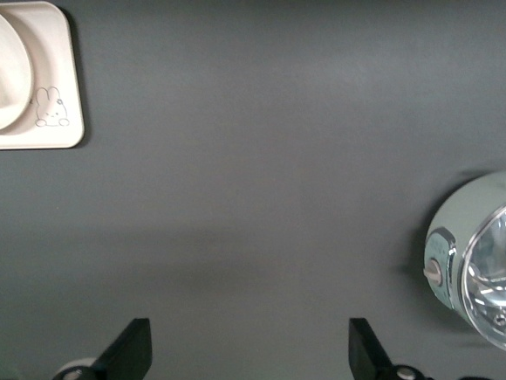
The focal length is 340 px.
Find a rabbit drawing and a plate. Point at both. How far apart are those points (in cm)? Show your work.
Rabbit drawing: at (50, 105), depth ≈ 56.2 cm
Plate: at (6, 61), depth ≈ 55.1 cm
Difference in the image plane ≈ 9.4 cm
Depth difference = 56.2 - 55.1 = 1.1 cm
Distance = √(difference in the image plane² + depth difference²) = √(9.4² + 1.1²) = 9.5 cm
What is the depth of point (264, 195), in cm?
57.6
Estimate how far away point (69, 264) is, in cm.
63.1
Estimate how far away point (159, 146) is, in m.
0.569
